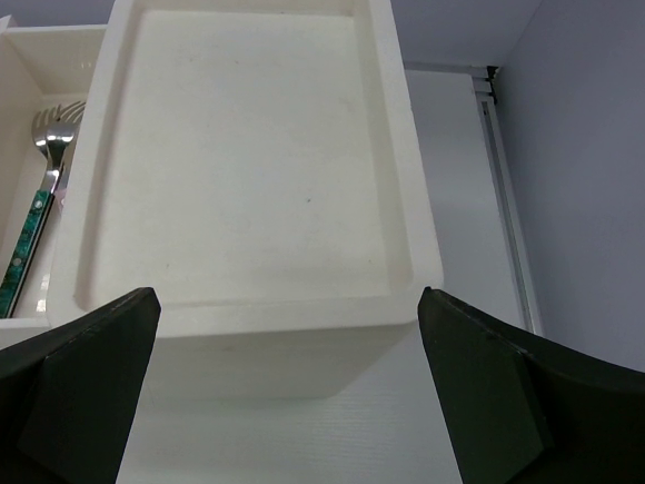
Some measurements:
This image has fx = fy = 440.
How far must you still advance to be level with the teal-handled fork? (in cm)
Looks like 21.5 cm.
From the wrist camera view, is the teal-handled fork on the gripper's left side?
Yes
